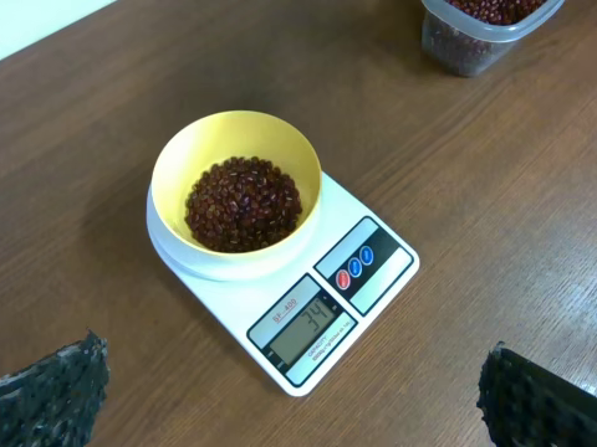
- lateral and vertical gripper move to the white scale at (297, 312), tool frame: left by 0.2 cm and down by 12.4 cm
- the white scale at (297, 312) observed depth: 30.9 cm
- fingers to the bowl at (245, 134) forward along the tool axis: 25.1 cm
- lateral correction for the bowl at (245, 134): left by 4.4 cm
